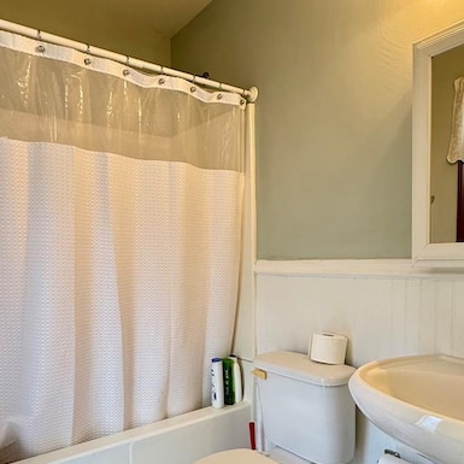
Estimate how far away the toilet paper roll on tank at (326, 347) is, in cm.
143.2
